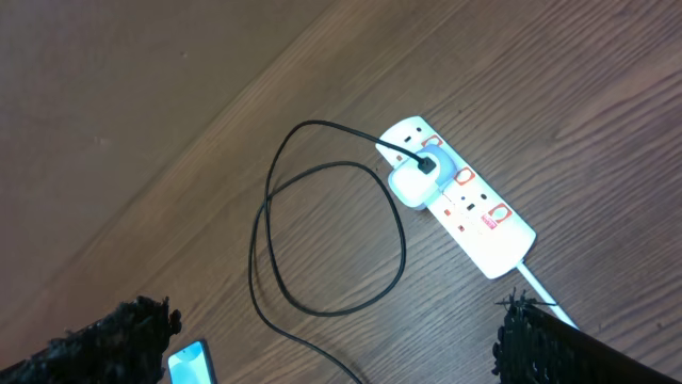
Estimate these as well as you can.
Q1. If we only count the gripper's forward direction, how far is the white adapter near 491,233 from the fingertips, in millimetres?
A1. 234 mm

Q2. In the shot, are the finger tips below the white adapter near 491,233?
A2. Yes

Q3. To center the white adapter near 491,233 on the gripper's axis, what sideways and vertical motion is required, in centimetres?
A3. Right: 16 cm / down: 12 cm

